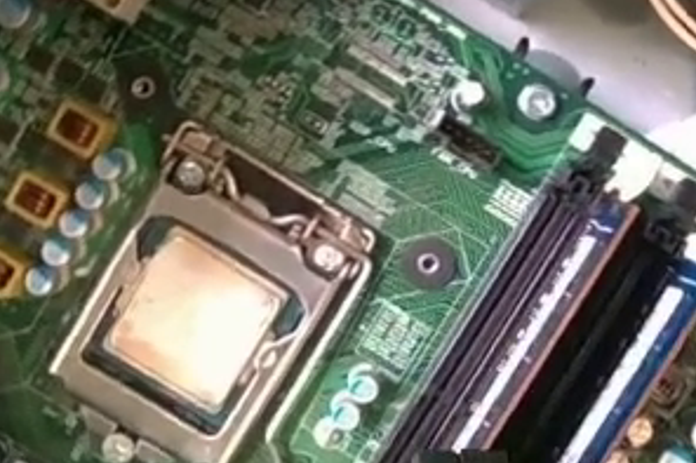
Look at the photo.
To centre the green motherboard at pixel 128,217 in the shot, which way should the camera pan, left or right?
1. right
2. left
-> 2. left
Where should a robot be, left or right of the green motherboard at pixel 128,217, to pull it away from the side edge of the picture it's nearest?
1. right
2. left
-> 1. right
If the processor socket at pixel 236,276 is the target, which direction of camera turn would correct the aim, left or right?
1. left
2. right
-> 1. left
